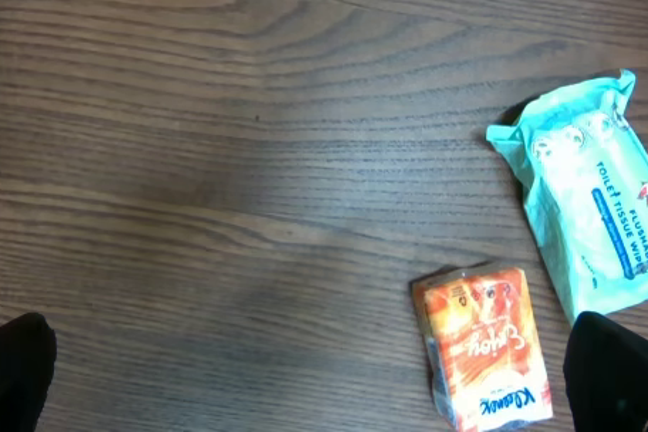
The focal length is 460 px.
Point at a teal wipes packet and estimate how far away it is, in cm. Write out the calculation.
Position in the image: (611, 226)
Edges: (554, 91), (640, 302)
Size in pixels = √((640 − 554)² + (302 − 91)²) = 228 px
True size ≈ 11.5 cm
Depth = focal length × true size / size in pixels = 460 × 11.5 / 228 = 23.2 cm
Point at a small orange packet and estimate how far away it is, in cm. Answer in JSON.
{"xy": [472, 301], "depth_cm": 22.3}
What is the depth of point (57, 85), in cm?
25.2
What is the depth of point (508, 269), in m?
0.230
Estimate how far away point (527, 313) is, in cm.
22.2
